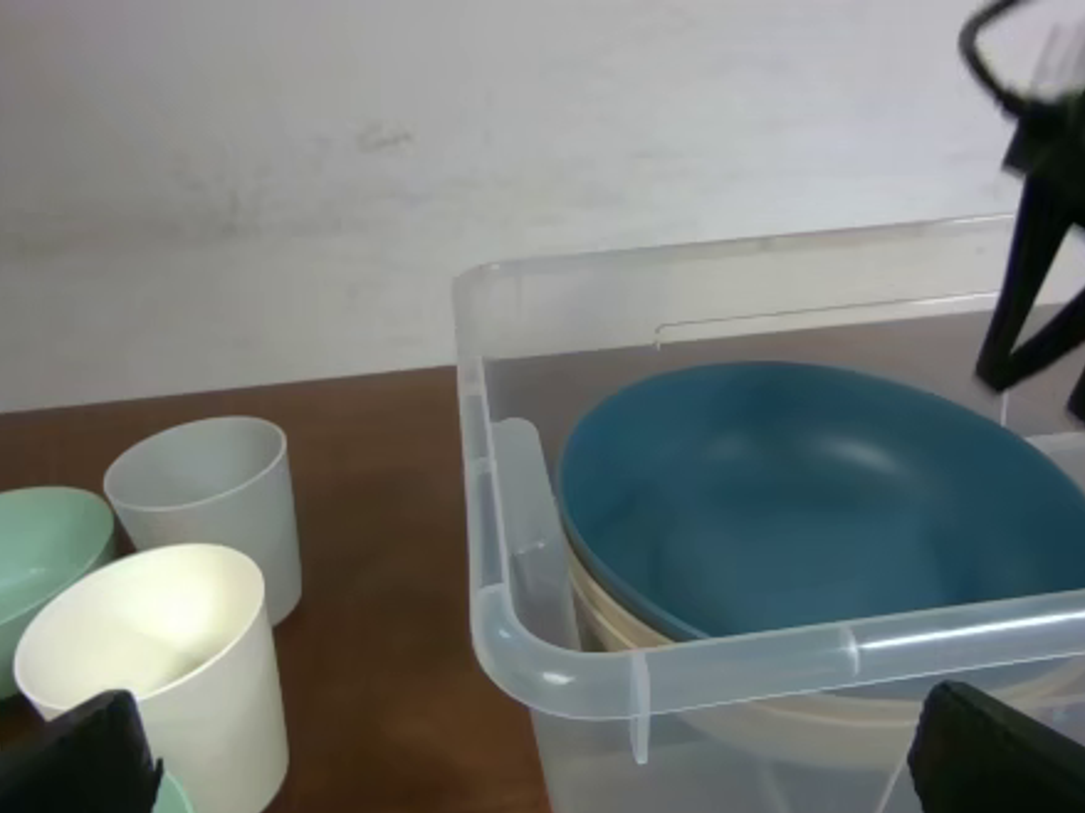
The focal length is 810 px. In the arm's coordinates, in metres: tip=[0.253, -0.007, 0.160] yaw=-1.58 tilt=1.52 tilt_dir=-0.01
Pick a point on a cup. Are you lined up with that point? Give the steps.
Cup: pixel (189, 458)
Spot straight below the gripper: below the image
Offset right in the image ~ -0.169 m
Offset up in the image ~ 0.255 m
Image right, in the arm's axes = (cos(yaw), sin(yaw)) = (cos(-1.58), sin(-1.58)) = (-0.009, -1.000)
Image up, in the arm's axes = (-sin(yaw), cos(yaw)) = (1.000, -0.009)
Move = offset right * image right + offset up * image up = -0.169 * (-0.009, -1.000) + 0.255 * (1.000, -0.009) = (0.257, 0.167) m
Target = tip + move = (0.253, -0.007) + (0.257, 0.167) = (0.510, 0.160) m
Length of the move = sqrt(0.257**2 + 0.167**2) = 0.306 m
Lined up (within 0.02 m)? 0.306 >= 0.02, so no
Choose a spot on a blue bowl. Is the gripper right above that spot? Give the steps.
Blue bowl: pixel (794, 495)
Spot straight below the gripper: below the image
Offset right in the image ~ 0.111 m
Offset up in the image ~ 0.250 m
Image right, in the arm's axes = (cos(yaw), sin(yaw)) = (cos(-1.58), sin(-1.58)) = (-0.009, -1.000)
Image up, in the arm's axes = (-sin(yaw), cos(yaw)) = (1.000, -0.009)
Move = offset right * image right + offset up * image up = 0.111 * (-0.009, -1.000) + 0.250 * (1.000, -0.009) = (0.249, -0.113) m
Target = tip + move = (0.253, -0.007) + (0.249, -0.113) = (0.502, -0.120) m
Length of the move = sqrt(0.249**2 + (-0.113)**2) = 0.273 m
Lined up (within 0.02 m)? 0.273 >= 0.02, so no
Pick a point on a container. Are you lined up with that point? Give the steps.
Container: pixel (804, 297)
Spot straight below the gripper: below the image
Offset right in the image ~ 0.128 m
Offset up in the image ~ 0.318 m
Image right, in the arm's axes = (cos(yaw), sin(yaw)) = (cos(-1.58), sin(-1.58)) = (-0.009, -1.000)
Image up, in the arm's axes = (-sin(yaw), cos(yaw)) = (1.000, -0.009)
Move = offset right * image right + offset up * image up = 0.128 * (-0.009, -1.000) + 0.318 * (1.000, -0.009) = (0.317, -0.131) m
Target = tip + move = (0.253, -0.007) + (0.317, -0.131) = (0.570, -0.138) m
Length of the move = sqrt(0.317**2 + (-0.131)**2) = 0.343 m
Lined up (within 0.02 m)? 0.343 >= 0.02, so no
